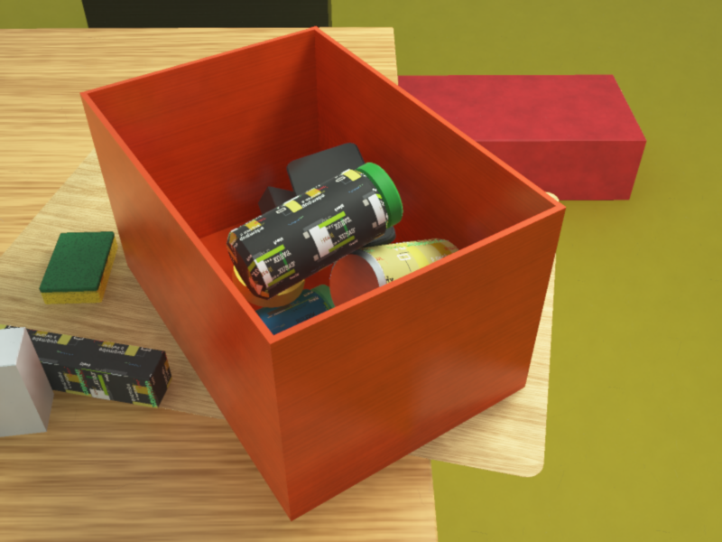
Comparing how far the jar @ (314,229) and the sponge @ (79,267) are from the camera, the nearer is the jar.
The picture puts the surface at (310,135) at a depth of 90.8 cm.
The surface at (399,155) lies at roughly 77.3 cm from the camera.
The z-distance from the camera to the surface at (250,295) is 71.4 cm.
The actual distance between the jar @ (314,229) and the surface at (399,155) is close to 20.9 cm.
